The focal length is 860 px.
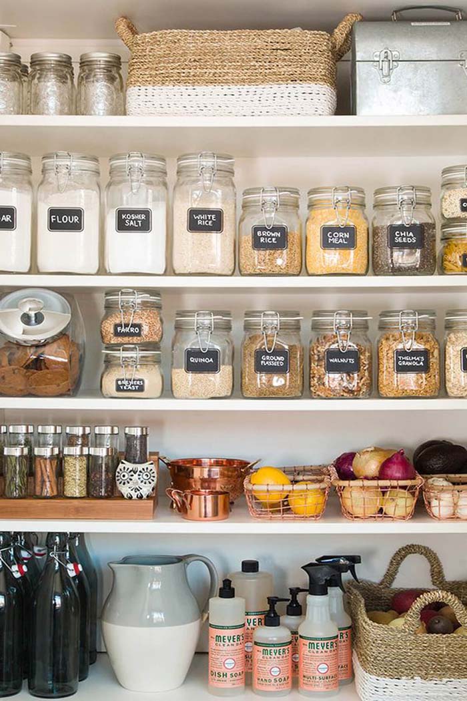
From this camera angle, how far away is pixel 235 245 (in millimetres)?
1883

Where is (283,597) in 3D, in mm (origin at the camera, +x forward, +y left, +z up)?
(2107, -122, -604)

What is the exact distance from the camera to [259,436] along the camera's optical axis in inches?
83.7

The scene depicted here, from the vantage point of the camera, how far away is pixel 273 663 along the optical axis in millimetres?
1825

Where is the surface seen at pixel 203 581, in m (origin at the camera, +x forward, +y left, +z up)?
(2.11, 0.07, -0.57)

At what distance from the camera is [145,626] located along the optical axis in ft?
6.02

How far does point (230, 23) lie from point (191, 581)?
4.39ft

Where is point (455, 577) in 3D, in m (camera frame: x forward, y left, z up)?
(2.12, -0.55, -0.56)

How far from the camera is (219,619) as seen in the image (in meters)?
1.84

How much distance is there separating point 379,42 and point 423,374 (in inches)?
28.3

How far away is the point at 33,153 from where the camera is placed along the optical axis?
210 centimetres

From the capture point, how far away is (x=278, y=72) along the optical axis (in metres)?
1.84

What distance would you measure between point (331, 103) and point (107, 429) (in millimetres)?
859

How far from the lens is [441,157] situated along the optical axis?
2.12 meters

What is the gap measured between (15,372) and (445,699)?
1121 mm

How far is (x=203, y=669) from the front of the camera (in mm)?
1996

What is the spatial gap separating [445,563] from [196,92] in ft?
4.14

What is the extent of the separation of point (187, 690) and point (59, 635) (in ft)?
1.00
